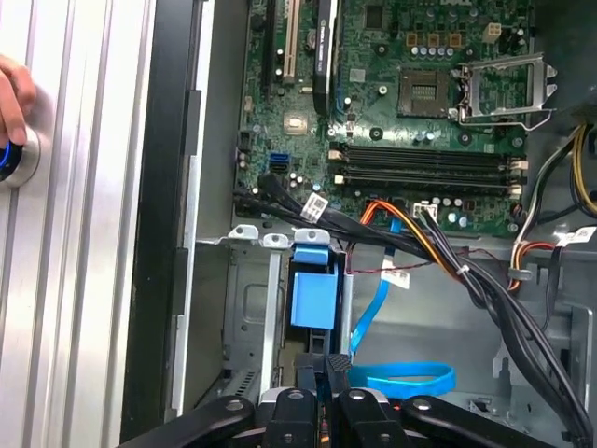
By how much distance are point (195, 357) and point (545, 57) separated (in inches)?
14.04

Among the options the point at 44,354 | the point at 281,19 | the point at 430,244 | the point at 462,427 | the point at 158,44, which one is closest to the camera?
the point at 462,427

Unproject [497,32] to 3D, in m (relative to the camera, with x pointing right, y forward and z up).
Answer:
(0.168, 0.305, 0.163)

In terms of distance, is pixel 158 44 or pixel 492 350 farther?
pixel 492 350

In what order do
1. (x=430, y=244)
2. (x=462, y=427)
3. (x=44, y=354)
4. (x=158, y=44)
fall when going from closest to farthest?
(x=462, y=427), (x=158, y=44), (x=430, y=244), (x=44, y=354)

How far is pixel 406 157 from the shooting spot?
311 millimetres

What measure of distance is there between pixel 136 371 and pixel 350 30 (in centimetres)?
31.3

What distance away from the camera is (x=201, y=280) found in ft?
0.87

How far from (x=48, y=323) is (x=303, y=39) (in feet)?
1.19

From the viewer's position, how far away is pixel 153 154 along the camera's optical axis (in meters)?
0.17

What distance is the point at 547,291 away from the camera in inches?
9.54

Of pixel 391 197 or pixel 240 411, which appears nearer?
pixel 240 411

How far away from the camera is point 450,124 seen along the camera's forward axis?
0.32m

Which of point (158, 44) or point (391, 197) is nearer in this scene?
point (158, 44)

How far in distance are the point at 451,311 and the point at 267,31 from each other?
0.30 m

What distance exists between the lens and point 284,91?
328 mm

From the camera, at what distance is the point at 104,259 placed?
35.8 centimetres

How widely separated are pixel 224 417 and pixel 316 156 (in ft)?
0.83

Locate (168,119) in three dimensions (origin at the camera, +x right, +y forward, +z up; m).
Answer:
(-0.060, 0.173, 0.051)

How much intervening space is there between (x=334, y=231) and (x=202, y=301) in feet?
0.35

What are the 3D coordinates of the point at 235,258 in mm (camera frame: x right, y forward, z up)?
(-56, 342, -27)

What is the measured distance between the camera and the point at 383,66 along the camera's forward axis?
32.2 cm

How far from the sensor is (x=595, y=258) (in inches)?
8.42
